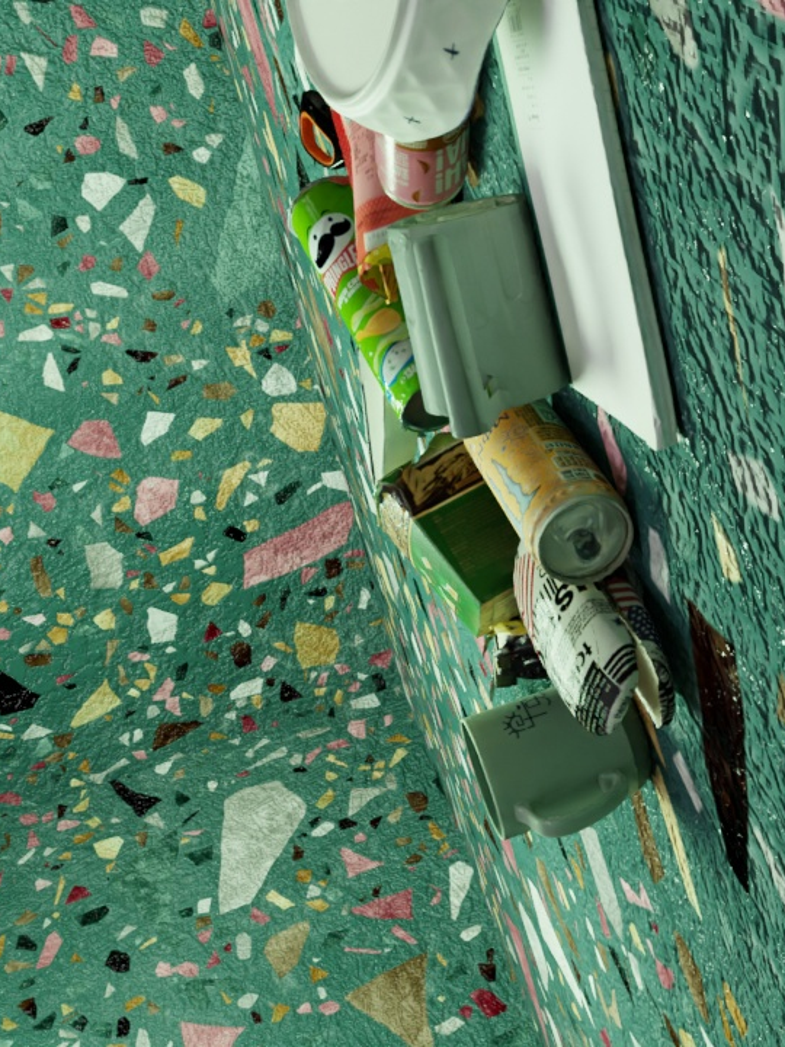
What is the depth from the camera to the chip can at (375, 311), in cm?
106.3
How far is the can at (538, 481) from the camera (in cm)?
76.2
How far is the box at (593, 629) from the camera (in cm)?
75.8
